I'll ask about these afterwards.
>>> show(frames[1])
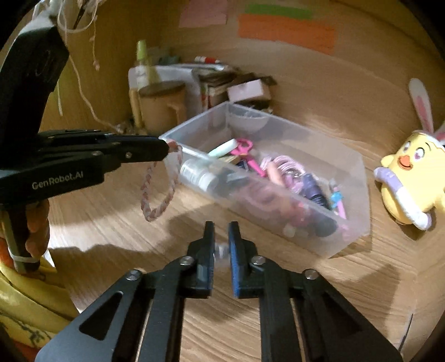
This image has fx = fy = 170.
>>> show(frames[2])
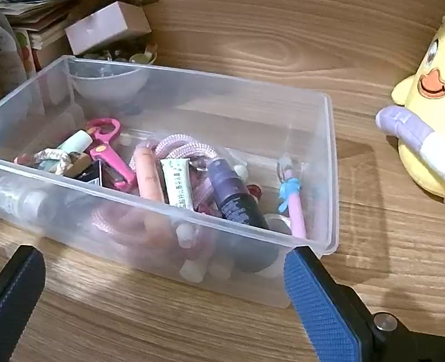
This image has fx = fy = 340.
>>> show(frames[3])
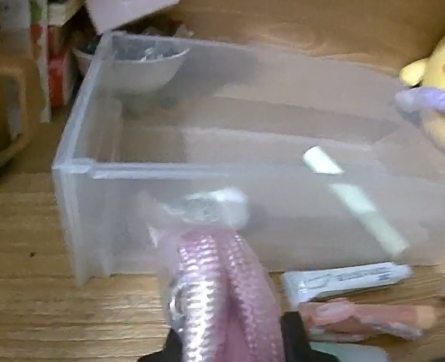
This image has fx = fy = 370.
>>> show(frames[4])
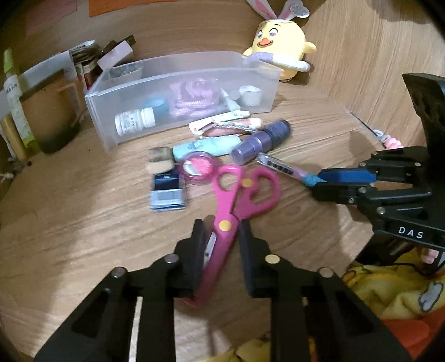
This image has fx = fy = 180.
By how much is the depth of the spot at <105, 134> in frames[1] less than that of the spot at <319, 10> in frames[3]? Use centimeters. 25.2 centimetres
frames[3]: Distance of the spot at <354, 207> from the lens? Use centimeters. 17.5 centimetres
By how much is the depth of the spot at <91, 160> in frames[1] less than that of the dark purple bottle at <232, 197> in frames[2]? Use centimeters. 13.9 centimetres
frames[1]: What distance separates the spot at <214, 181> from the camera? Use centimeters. 19.7 centimetres
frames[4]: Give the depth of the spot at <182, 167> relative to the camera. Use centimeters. 16.0 centimetres
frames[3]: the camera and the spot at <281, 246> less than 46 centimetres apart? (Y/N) Y
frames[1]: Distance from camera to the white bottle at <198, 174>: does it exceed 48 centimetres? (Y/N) N
